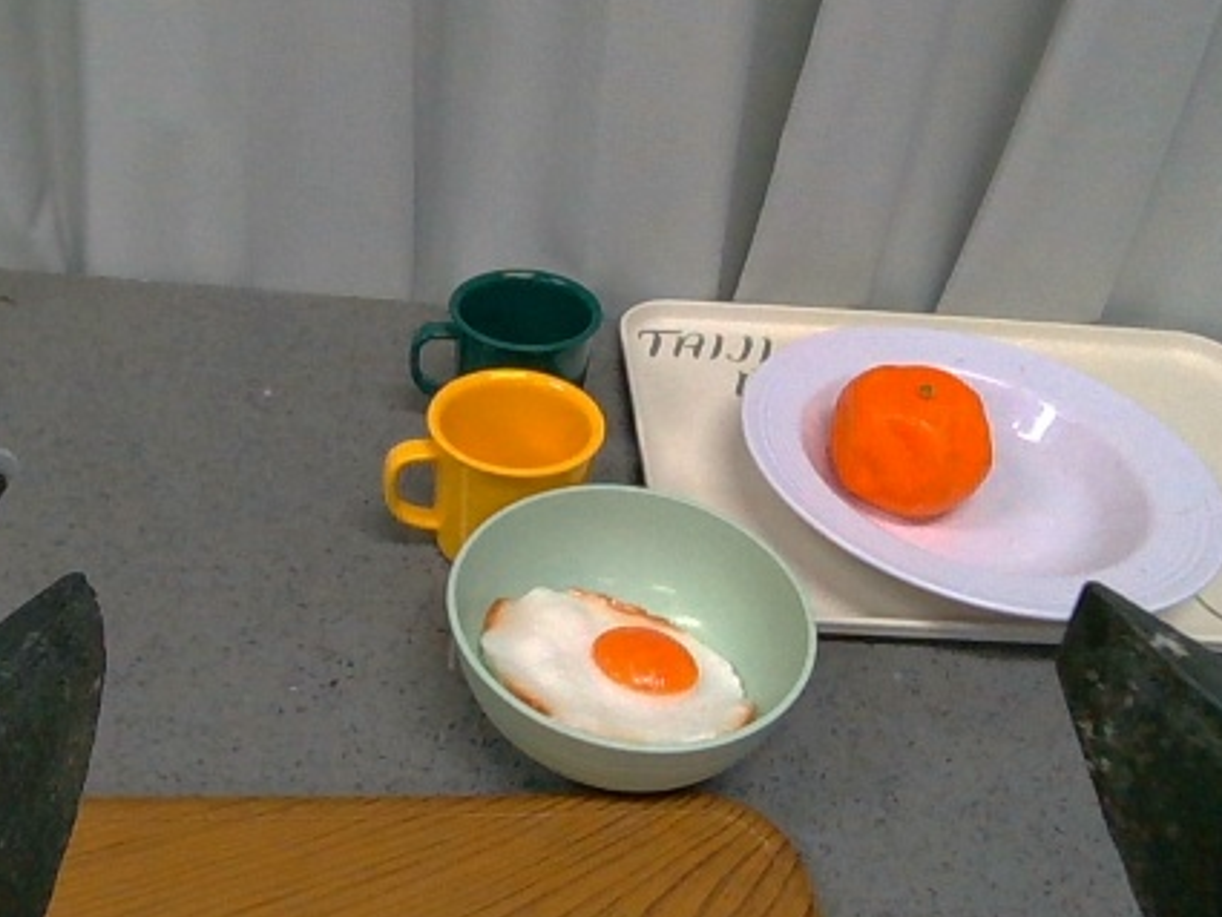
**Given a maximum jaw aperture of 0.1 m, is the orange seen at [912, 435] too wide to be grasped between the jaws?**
no

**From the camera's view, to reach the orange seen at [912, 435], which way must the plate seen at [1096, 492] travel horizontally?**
left

